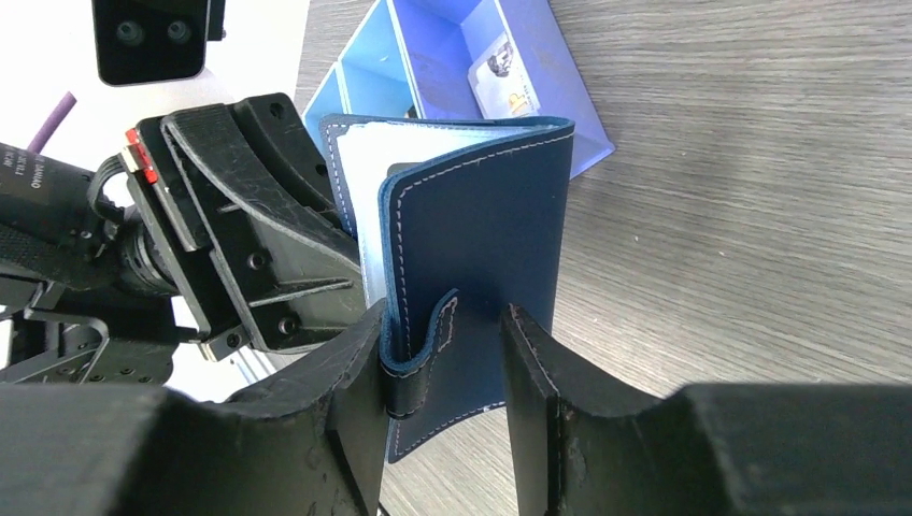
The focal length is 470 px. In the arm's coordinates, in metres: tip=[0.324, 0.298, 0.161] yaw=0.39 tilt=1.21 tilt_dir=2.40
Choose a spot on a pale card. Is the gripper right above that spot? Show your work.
Pale card: at (506, 81)
Spot straight below the gripper: (659, 314)
Error right in the picture ~ -0.081 m
Error up in the picture ~ 0.153 m
Picture right, in the arm's axes = (cos(yaw), sin(yaw)) = (cos(0.39), sin(0.39)) = (0.925, 0.380)
Picture up, in the arm's axes = (-sin(yaw), cos(yaw)) = (-0.380, 0.925)
Move = error right * picture right + error up * picture up = -0.081 * (0.925, 0.380) + 0.153 * (-0.380, 0.925) = (-0.133, 0.111) m
Goal = tip + move = (0.324, 0.298) + (-0.133, 0.111) = (0.191, 0.409) m
Length of the move = sqrt((-0.133)**2 + 0.111**2) = 0.173 m
Lined up (within 0.02 m)? 0.173 >= 0.02, so no
